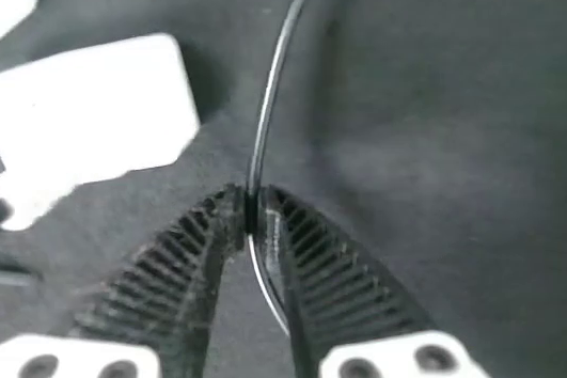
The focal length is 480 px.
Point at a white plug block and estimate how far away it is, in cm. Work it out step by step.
Pixel: (76, 117)
Edge pixels: (57, 55), (99, 179)
Span in the image = √((99 − 57)² + (179 − 55)²) = 131 px
True span ≈ 3.4 cm
Depth = focal length × true span / span in the image = 480 × 3.4 / 131 = 12.5 cm
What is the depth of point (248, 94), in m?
0.14
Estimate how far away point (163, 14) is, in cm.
12.8
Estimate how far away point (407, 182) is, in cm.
14.4
